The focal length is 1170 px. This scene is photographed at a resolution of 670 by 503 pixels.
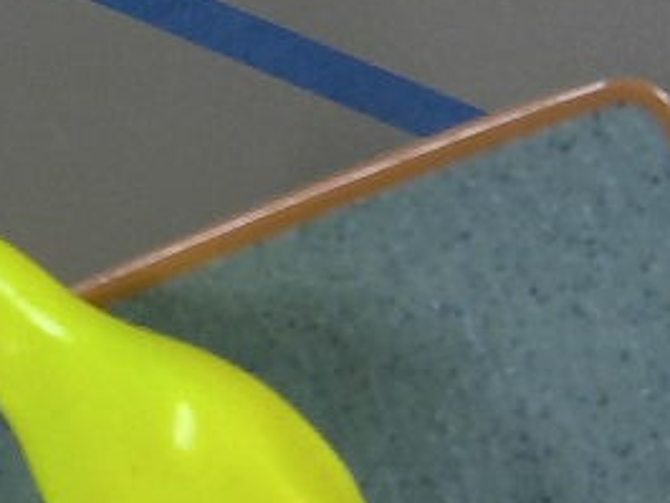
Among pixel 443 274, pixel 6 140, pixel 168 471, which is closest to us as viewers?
pixel 168 471

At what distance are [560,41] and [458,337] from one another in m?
0.08

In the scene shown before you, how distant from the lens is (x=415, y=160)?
7.25 inches

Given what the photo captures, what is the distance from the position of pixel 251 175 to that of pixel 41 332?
8.0 centimetres

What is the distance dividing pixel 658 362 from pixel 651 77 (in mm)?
77

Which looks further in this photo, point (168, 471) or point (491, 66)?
point (491, 66)

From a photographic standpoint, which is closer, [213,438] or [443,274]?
[213,438]

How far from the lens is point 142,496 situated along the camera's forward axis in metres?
0.14

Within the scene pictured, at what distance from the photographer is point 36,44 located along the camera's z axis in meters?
0.22

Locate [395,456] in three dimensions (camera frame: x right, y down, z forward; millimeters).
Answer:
(9, 31, 183)

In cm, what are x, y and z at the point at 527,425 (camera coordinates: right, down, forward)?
(2.8, 2.6, 18.4)

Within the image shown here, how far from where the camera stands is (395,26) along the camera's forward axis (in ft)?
0.76

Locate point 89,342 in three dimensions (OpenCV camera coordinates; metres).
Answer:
(-0.032, 0.012, 0.151)

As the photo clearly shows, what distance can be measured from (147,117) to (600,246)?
0.09 metres

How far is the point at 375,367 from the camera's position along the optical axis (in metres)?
0.18

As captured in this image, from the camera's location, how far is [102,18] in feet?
0.73

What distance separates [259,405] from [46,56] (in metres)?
0.10

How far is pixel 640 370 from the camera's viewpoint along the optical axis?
0.19 metres

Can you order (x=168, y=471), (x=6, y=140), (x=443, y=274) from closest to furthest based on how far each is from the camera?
(x=168, y=471) → (x=443, y=274) → (x=6, y=140)

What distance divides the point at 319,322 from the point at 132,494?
0.05m

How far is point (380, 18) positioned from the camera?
23.2 cm

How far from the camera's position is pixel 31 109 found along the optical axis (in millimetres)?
218

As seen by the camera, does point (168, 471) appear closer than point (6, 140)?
Yes
